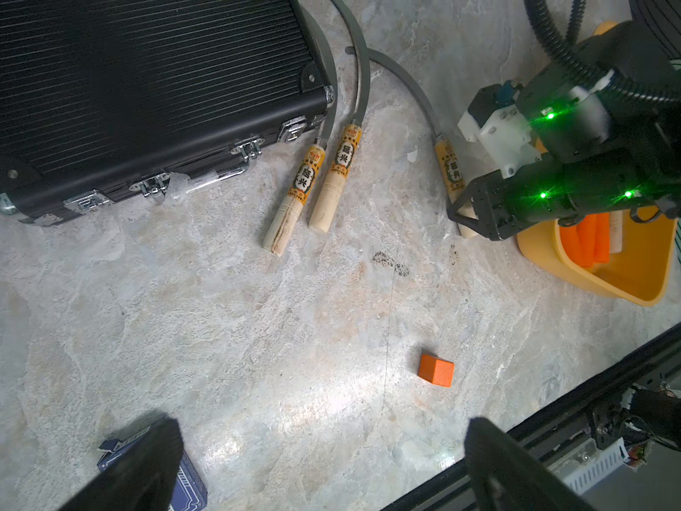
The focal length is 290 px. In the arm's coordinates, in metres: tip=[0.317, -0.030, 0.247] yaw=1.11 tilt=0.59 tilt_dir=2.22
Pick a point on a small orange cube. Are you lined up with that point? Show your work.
Small orange cube: pixel (435, 369)
Where the gripper would land: (261, 323)
Offset right in the image ≈ 0.213 m
Offset up in the image ≈ -0.060 m
Image right, in the arm's axes = (cos(yaw), sin(yaw)) = (cos(1.11), sin(1.11)) = (0.445, 0.896)
Image up, in the arm's axes = (-sin(yaw), cos(yaw)) = (-0.896, 0.445)
Move = offset right · image right + offset up · image up = 0.213 · (0.445, 0.896) + (-0.060) · (-0.896, 0.445) = (0.149, 0.164) m
Target = tip + move = (0.317, -0.030) + (0.149, 0.164) = (0.466, 0.134) m
Length of the move = √(0.149² + 0.164²) = 0.222 m
Lined up (within 0.02 m)? 0.222 ≥ 0.02, so no
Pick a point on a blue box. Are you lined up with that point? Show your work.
Blue box: pixel (188, 502)
Where the gripper would land: (261, 323)
Offset right in the image ≈ -0.070 m
Offset up in the image ≈ -0.156 m
Image right, in the arm's axes = (cos(yaw), sin(yaw)) = (cos(1.11), sin(1.11)) = (0.445, 0.896)
Image up, in the arm's axes = (-sin(yaw), cos(yaw)) = (-0.896, 0.445)
Move = offset right · image right + offset up · image up = -0.070 · (0.445, 0.896) + (-0.156) · (-0.896, 0.445) = (0.109, -0.132) m
Target = tip + move = (0.317, -0.030) + (0.109, -0.132) = (0.426, -0.162) m
Length of the move = √(0.109² + (-0.132)²) = 0.171 m
Lined up (within 0.02 m)? 0.171 ≥ 0.02, so no
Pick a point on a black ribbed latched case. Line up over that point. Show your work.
Black ribbed latched case: pixel (96, 95)
Where the gripper would land: (261, 323)
Offset right in the image ≈ -0.137 m
Offset up in the image ≈ 0.184 m
Image right, in the arm's axes = (cos(yaw), sin(yaw)) = (cos(1.11), sin(1.11)) = (0.445, 0.896)
Image up, in the arm's axes = (-sin(yaw), cos(yaw)) = (-0.896, 0.445)
Move = offset right · image right + offset up · image up = -0.137 · (0.445, 0.896) + 0.184 · (-0.896, 0.445) = (-0.226, -0.041) m
Target = tip + move = (0.317, -0.030) + (-0.226, -0.041) = (0.091, -0.071) m
Length of the move = √((-0.226)² + (-0.041)²) = 0.230 m
Lined up to begin with (within 0.02 m)? 0.230 ≥ 0.02, so no
